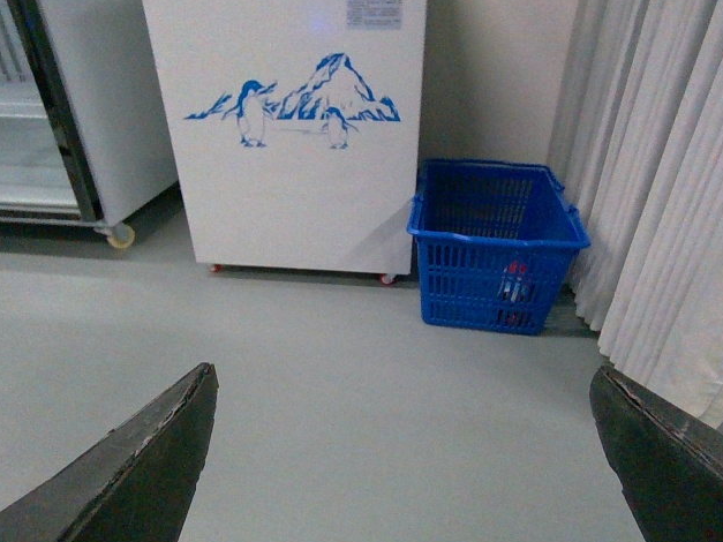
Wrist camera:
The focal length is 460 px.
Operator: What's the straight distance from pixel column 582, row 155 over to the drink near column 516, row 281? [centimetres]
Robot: 34.6 cm
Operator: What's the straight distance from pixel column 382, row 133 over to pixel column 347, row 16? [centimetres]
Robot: 20.9 cm
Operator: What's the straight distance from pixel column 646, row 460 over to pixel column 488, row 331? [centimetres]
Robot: 95.5 cm
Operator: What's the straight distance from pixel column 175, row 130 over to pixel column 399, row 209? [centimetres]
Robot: 48.6 cm
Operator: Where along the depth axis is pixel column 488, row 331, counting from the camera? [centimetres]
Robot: 100.5 cm
